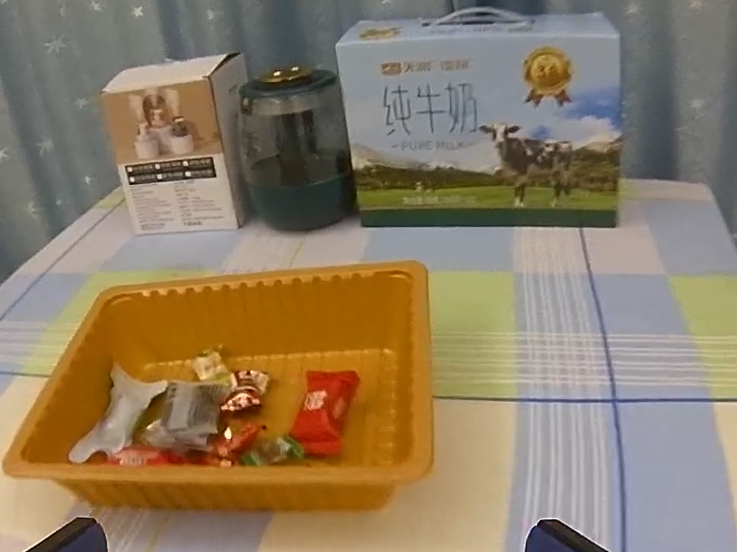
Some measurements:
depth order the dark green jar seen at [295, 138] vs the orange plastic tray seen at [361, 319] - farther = the dark green jar
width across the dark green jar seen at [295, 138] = 11.2cm
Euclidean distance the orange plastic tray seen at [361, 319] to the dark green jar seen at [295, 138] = 25.4cm
